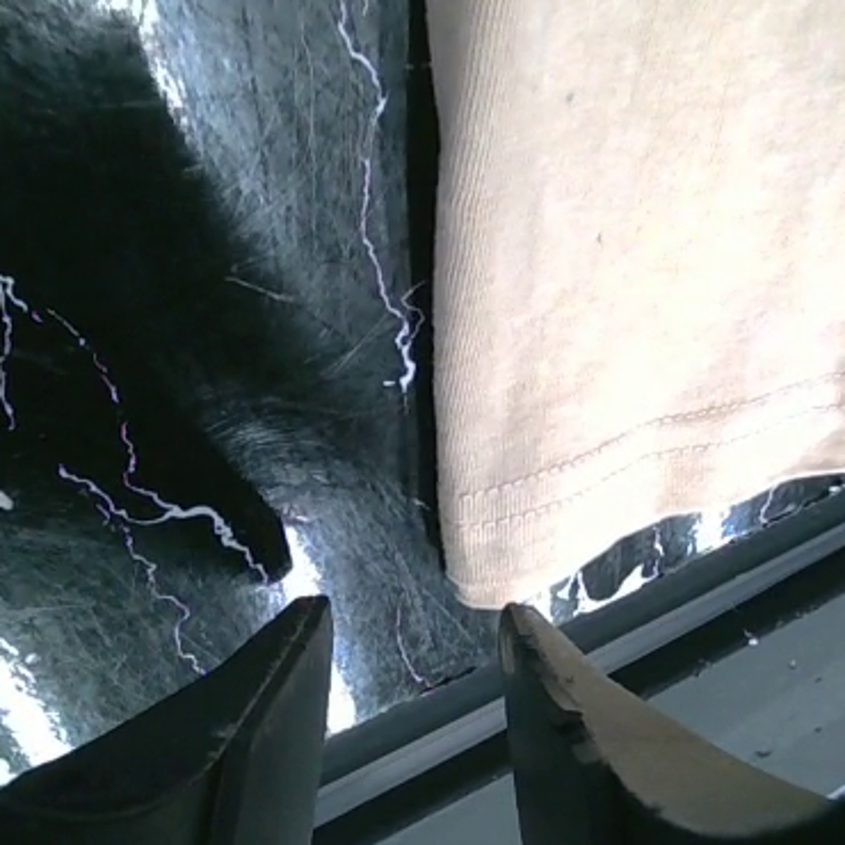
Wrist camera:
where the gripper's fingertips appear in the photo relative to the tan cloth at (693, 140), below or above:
below
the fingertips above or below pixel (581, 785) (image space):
above
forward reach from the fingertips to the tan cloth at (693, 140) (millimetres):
51
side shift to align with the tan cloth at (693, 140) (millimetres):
right: 43
